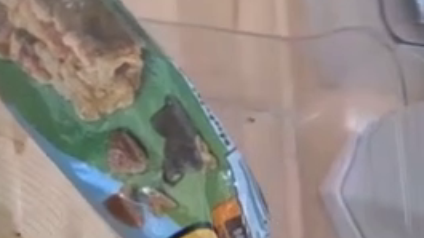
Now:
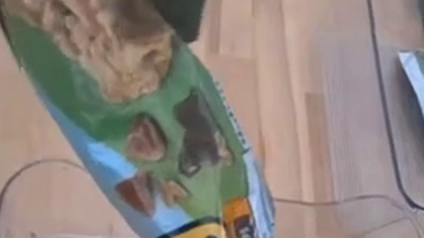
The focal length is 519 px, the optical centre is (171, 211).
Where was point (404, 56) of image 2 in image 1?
out of view
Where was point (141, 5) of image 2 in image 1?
moved
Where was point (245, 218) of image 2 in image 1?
moved
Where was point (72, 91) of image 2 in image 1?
moved
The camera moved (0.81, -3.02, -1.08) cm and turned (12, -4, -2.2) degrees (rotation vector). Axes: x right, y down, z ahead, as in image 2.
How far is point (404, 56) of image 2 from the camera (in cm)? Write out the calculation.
Match in image 1: out of view, so can't triangulate
Estimated depth ≈ 50.5 cm
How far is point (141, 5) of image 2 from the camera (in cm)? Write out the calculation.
Match in image 1: it moved, so can't triangulate
Estimated depth ≈ 8.7 cm
